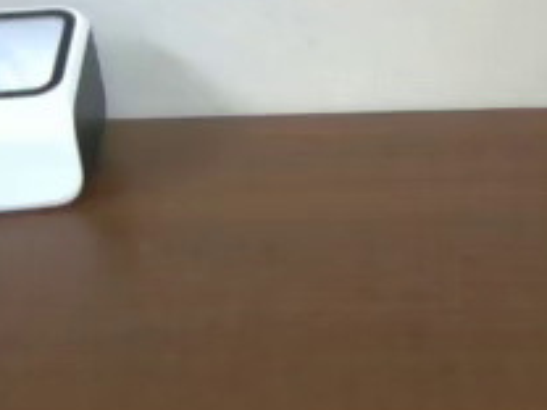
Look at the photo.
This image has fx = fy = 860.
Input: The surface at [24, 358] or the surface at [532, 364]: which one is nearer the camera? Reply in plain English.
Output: Comparing the surface at [24, 358] with the surface at [532, 364], the nearer to the camera is the surface at [532, 364].
